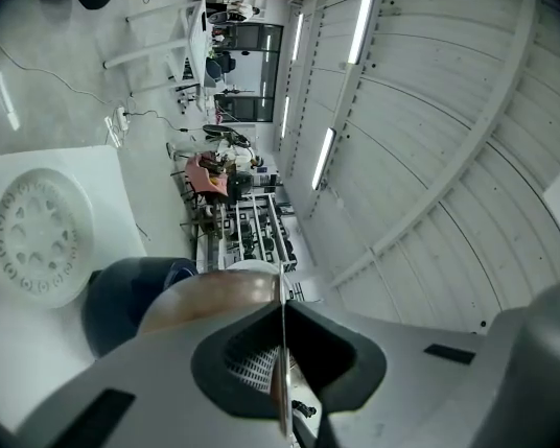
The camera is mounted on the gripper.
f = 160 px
Input: Pick the nearer of the spot at (417,281) and the spot at (355,86).
Output: the spot at (417,281)
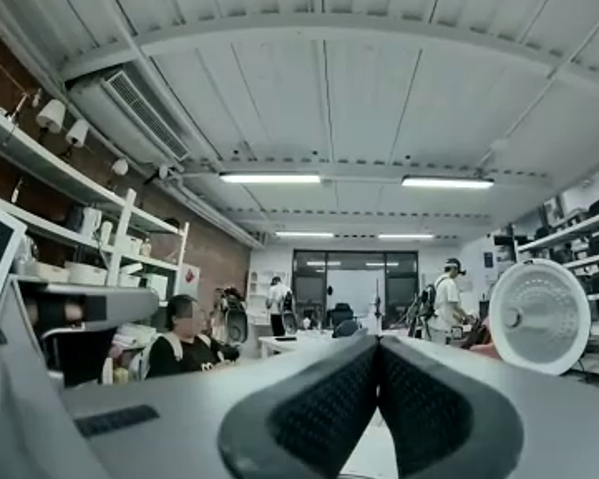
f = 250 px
Input: Pick the nearer of the spot at (445,246) and the spot at (390,2).
Output: the spot at (390,2)
